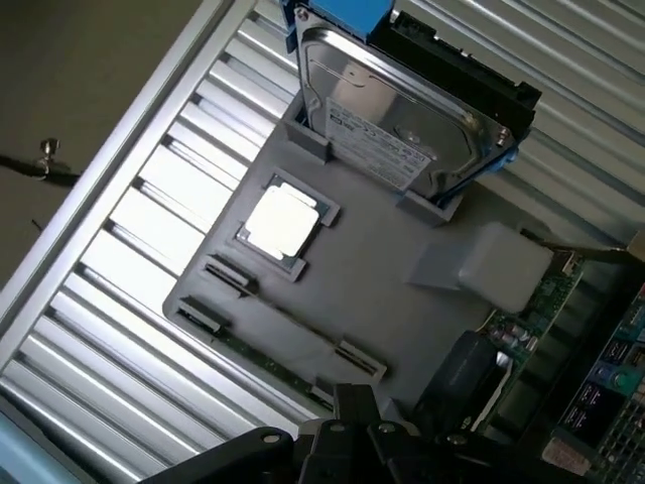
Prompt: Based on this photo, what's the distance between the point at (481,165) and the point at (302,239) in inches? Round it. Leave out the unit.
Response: 5

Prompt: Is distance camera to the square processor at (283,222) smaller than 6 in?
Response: nope

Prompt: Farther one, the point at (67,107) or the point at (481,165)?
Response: point at (67,107)

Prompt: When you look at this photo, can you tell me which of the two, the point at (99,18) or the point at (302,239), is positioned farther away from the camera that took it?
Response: point at (99,18)

